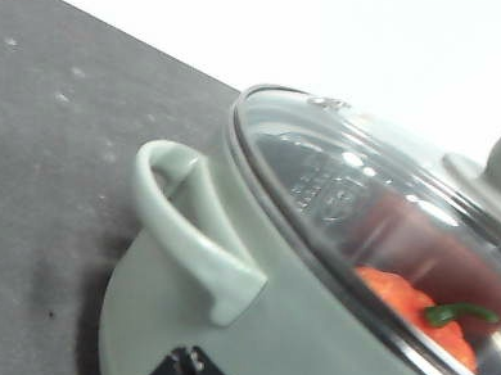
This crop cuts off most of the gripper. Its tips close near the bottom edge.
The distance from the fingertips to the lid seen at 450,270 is 9.6 in.
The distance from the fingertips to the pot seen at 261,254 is 2.8 in.
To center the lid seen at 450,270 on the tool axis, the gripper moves 5.8 in right and 2.1 in down.
